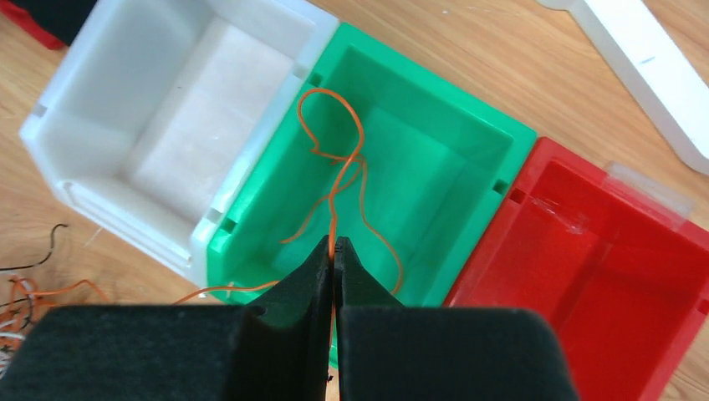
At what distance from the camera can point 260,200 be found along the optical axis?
0.194 m

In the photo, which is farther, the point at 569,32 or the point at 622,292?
the point at 569,32

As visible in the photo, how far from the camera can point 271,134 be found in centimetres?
18.9

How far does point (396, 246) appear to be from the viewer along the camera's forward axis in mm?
260

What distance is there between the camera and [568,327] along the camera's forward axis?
0.250 meters

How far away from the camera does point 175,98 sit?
268 mm

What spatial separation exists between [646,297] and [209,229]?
251mm

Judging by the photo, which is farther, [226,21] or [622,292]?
[226,21]

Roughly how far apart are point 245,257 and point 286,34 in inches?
5.64

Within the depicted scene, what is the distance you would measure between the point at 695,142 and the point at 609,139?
0.048 meters

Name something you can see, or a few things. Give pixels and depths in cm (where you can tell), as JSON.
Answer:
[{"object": "white bin", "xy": [109, 109], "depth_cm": 22.6}, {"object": "red bin", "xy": [602, 251], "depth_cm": 25.5}, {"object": "green bin", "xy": [468, 159]}]

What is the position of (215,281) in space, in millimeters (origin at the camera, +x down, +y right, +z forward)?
(50, -82, 216)

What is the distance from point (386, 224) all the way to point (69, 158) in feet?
0.682

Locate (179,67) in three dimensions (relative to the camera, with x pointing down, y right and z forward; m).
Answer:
(-0.098, -0.128, 0.266)

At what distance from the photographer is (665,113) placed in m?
0.245

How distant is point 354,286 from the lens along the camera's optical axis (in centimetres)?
9.0

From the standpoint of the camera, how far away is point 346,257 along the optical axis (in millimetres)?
116
